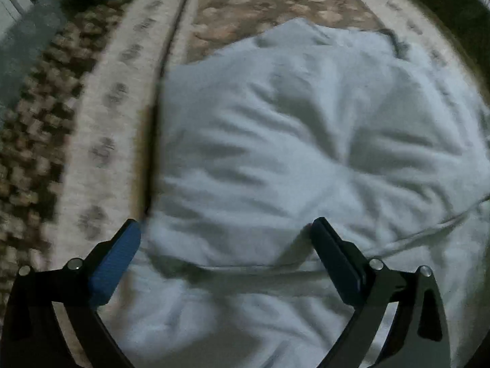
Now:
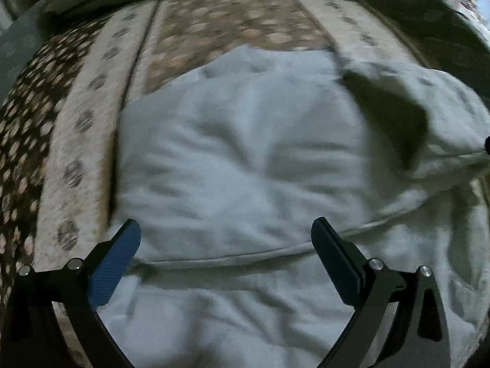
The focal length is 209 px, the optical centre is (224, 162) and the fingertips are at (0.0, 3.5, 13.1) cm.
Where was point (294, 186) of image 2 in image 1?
[380, 180]
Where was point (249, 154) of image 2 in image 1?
[333, 139]
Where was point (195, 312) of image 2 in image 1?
[254, 322]
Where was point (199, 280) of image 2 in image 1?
[265, 287]
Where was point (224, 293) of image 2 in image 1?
[291, 300]
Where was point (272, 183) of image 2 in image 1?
[358, 174]
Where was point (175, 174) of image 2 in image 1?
[248, 156]
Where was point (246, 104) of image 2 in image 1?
[326, 79]
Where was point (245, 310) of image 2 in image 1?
[311, 319]
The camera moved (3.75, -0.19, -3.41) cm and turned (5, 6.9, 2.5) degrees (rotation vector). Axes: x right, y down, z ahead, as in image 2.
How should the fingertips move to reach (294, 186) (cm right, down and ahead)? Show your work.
Same point in image 1: (380, 180)
Lens distortion: too large to triangulate
Depth ≈ 15.8 cm
Right of the camera ≈ 5.5 cm
Down from the camera ≈ 1.9 cm
Offset = (right, down, depth) - fingertips = (5.5, 1.9, 15.8) - (0.0, 3.5, 13.1) = (5.5, -1.6, 2.7) cm
Between the fingers? no
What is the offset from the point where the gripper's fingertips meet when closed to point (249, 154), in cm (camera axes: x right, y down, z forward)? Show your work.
Same point in image 1: (333, 139)
Lens distortion: too large to triangulate
Depth ≈ 17.1 cm
Right of the camera = (x - centre x) × depth / focal length = (249 - 224) × 17.1 / 209 = 2.0 cm
Down from the camera = (y - centre y) × depth / focal length = (154 - 162) × 17.1 / 209 = -0.7 cm
Offset = (right, down, depth) - fingertips = (2.0, -0.7, 17.1) - (0.0, 3.5, 13.1) = (2.0, -4.2, 4.0) cm
Between the fingers? no
